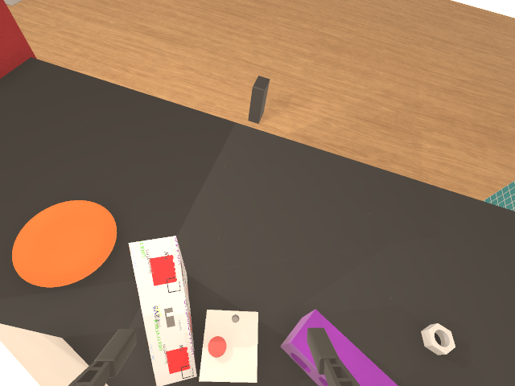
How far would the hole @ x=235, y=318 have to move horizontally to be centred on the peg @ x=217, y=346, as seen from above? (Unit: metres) 0.042 m
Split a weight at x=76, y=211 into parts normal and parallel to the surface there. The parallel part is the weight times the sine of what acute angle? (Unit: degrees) 13°
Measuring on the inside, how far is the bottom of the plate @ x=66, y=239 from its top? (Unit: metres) 0.009 m
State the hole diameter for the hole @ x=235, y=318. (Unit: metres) 0.011 m
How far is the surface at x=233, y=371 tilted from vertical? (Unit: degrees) 90°
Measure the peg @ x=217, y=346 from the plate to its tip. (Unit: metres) 0.007 m
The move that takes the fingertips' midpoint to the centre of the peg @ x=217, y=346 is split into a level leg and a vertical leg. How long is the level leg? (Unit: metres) 0.013 m
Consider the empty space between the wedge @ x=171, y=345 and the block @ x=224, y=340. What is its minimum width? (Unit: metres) 0.005 m
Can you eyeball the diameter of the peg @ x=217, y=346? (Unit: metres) 0.024 m
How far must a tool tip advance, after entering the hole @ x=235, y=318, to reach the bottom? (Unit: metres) 0.017 m
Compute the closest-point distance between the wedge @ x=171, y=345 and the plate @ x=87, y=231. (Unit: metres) 0.080 m
